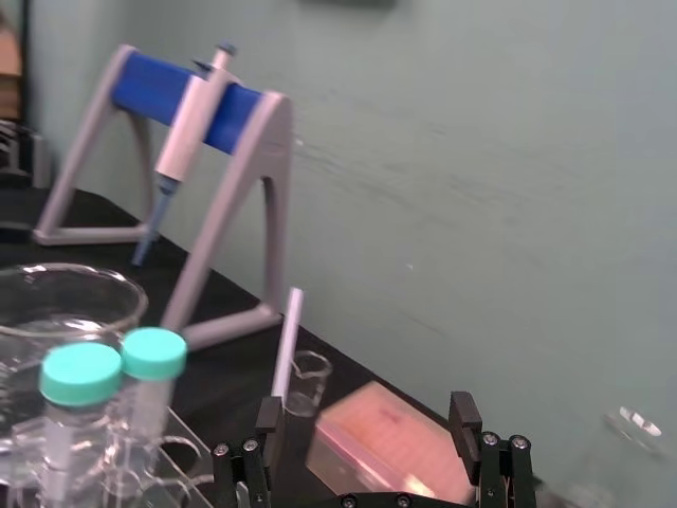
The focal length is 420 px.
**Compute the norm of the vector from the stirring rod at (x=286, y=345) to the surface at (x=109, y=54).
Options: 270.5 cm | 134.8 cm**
134.8 cm

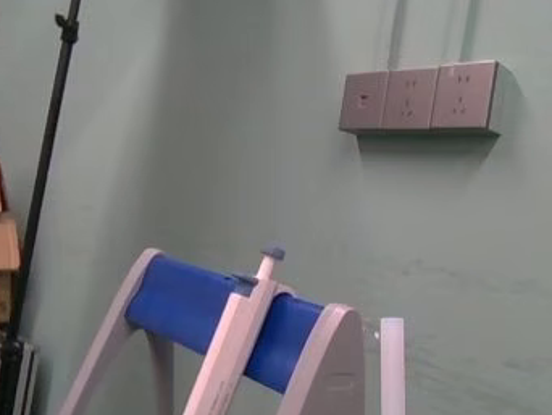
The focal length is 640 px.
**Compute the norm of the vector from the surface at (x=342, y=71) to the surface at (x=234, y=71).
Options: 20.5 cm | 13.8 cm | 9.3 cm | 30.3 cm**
30.3 cm

